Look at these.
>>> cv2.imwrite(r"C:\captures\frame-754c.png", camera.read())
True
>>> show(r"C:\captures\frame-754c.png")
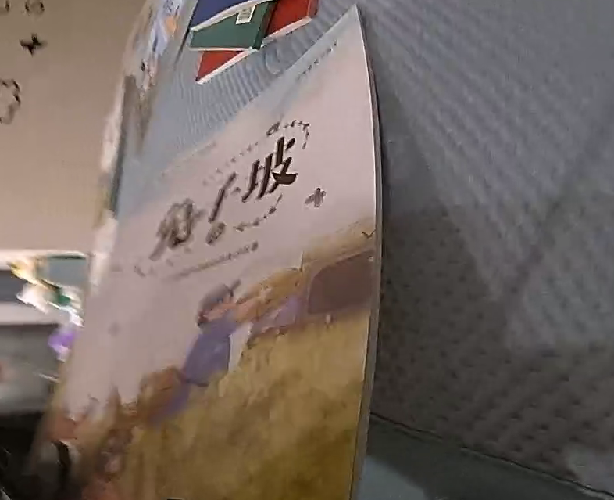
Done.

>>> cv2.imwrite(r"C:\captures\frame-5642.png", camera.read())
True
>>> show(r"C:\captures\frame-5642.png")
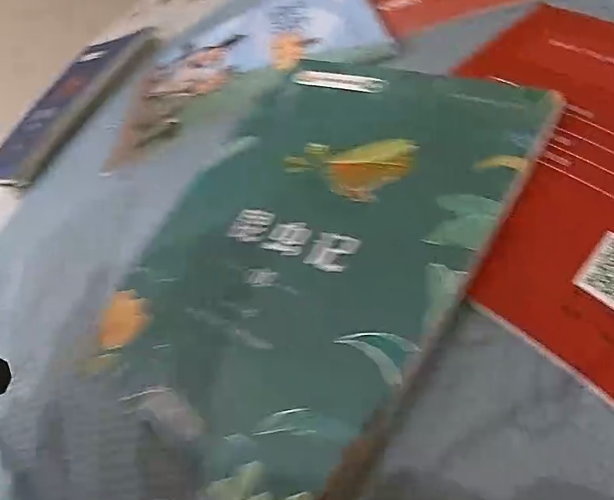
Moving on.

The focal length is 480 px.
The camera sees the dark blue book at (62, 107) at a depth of 447 mm.
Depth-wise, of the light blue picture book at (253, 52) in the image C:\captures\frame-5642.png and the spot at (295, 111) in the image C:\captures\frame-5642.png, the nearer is the spot at (295, 111) in the image C:\captures\frame-5642.png.
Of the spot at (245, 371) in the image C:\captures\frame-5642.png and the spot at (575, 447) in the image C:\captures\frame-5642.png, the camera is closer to the spot at (575, 447) in the image C:\captures\frame-5642.png.
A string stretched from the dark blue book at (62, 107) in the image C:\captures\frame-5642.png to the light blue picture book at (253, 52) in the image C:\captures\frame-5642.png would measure 234 mm.
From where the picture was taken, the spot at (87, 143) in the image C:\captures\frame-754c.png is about 1730 mm away.
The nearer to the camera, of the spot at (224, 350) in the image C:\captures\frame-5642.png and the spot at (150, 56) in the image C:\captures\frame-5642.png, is the spot at (224, 350) in the image C:\captures\frame-5642.png.
